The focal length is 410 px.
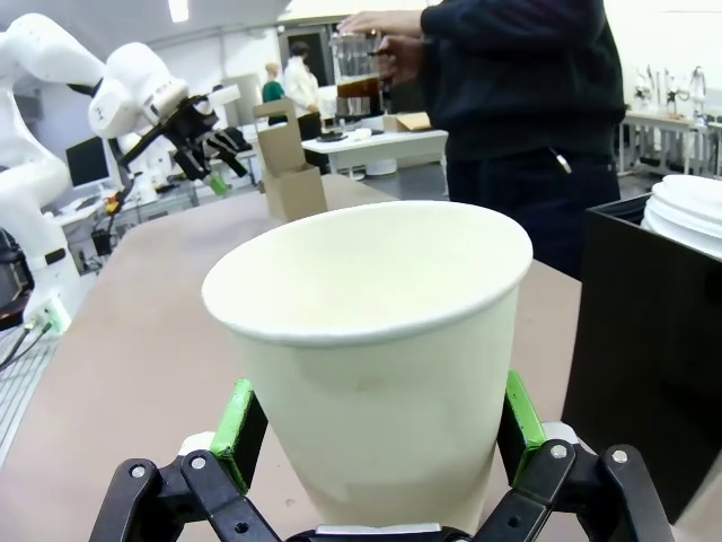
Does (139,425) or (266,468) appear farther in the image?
(139,425)

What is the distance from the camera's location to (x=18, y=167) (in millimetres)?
628

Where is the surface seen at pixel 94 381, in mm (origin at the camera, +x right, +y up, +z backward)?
(-276, -104, -352)

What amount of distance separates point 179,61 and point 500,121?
253.77 inches

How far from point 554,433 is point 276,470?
19.5 cm

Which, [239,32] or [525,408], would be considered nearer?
[525,408]

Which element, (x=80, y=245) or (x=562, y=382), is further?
(x=80, y=245)

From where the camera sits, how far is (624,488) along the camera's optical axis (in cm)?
7.0

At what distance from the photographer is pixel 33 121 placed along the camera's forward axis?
448.4 centimetres

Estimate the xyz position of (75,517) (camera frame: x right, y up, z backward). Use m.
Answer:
(-0.199, -0.165, -0.200)

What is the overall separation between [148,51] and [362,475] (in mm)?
794

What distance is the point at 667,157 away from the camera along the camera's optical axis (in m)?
3.93

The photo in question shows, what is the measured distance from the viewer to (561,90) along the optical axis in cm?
45.9

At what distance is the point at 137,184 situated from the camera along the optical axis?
2.05 metres

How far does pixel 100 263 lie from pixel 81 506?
2434 mm

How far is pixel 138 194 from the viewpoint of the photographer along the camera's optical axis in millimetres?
2067

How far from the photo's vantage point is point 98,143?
2.54m
